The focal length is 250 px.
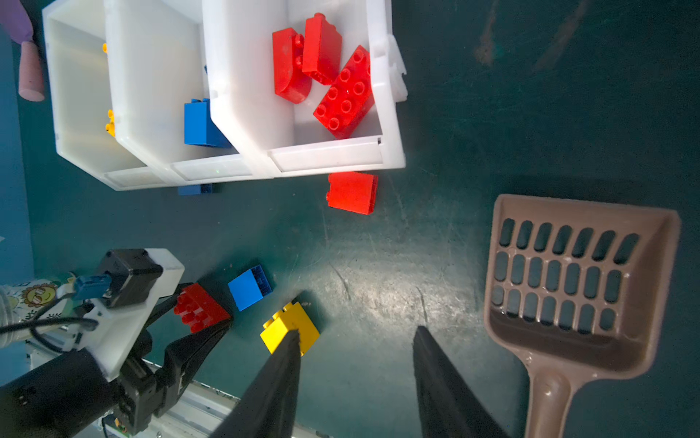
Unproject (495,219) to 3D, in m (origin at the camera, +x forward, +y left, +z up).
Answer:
(0.167, -0.098, -0.011)

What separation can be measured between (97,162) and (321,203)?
270 millimetres

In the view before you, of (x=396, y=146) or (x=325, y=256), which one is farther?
(x=325, y=256)

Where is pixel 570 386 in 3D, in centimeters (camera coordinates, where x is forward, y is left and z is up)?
(15.6, -13.9, -11.0)

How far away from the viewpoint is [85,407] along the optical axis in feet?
0.622

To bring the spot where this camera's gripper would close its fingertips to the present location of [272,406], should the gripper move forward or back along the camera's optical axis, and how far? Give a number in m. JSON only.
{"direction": "back", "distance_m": 0.029}

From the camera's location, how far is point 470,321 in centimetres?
19.7

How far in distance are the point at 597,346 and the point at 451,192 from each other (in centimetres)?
13.2

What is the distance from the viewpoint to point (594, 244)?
16.0 cm

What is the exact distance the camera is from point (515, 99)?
17.8 cm

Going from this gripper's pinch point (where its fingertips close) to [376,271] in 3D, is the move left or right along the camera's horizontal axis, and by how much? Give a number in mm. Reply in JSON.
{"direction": "right", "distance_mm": 24}

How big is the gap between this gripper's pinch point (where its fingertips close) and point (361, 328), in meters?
0.151

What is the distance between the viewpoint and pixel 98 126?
0.283 metres

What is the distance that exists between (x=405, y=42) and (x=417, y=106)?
0.165 feet

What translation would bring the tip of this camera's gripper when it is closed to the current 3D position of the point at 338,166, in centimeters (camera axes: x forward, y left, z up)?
(10.2, 0.9, 7.8)

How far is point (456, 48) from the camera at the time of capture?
0.190 m

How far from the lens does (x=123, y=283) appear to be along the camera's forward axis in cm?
19.2

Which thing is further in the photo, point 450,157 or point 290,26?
point 290,26

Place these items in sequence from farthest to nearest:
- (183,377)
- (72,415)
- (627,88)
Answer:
1. (183,377)
2. (72,415)
3. (627,88)

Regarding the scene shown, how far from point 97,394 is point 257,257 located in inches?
5.99

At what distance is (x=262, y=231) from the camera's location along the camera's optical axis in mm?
270

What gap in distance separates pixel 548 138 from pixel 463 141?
0.178ft

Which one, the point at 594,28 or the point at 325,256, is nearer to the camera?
the point at 594,28

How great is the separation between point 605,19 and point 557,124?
0.064m

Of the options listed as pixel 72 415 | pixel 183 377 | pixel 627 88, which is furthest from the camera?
pixel 183 377

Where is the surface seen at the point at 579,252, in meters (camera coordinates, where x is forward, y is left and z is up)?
(0.168, -0.156, -0.032)

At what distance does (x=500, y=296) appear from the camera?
0.614ft
